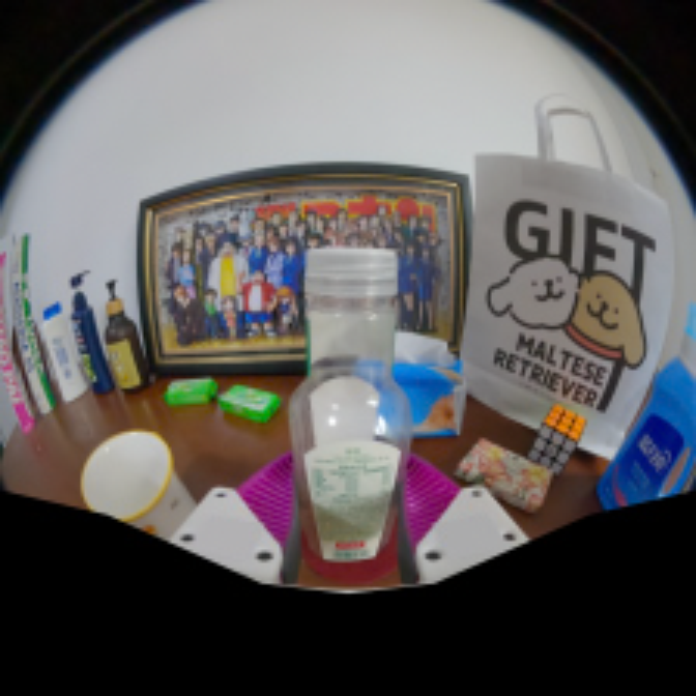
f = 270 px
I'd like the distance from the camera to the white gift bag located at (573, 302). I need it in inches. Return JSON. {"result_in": 8.8}
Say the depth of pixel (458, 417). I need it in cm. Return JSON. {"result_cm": 29.1}
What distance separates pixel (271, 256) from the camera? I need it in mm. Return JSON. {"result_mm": 404}
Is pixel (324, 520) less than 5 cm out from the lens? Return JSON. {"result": false}
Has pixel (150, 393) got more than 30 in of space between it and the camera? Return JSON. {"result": false}
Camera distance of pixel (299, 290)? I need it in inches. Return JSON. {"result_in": 16.5}
